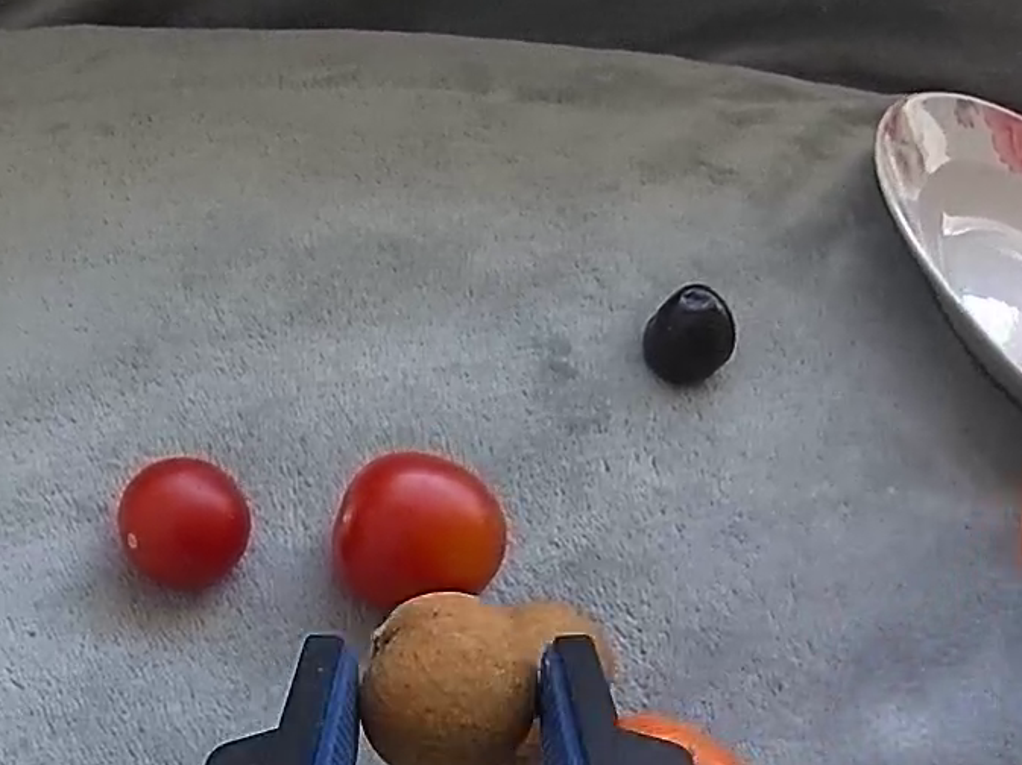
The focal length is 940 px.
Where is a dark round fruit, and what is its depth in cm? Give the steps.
Position in the image: (691, 336)
Opposite edges: (654, 373), (725, 302)
Apparent span = √((725 − 654)² + (373 − 302)²) = 100 px
Physical span ≈ 2.5 cm
Depth = focal length × physical span ÷ apparent span = 940 × 2.5 ÷ 100 = 23.5 cm
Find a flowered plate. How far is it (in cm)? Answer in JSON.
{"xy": [1003, 211], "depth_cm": 30.7}
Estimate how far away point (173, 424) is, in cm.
19.6
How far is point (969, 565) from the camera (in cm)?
21.3
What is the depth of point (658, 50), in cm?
35.7
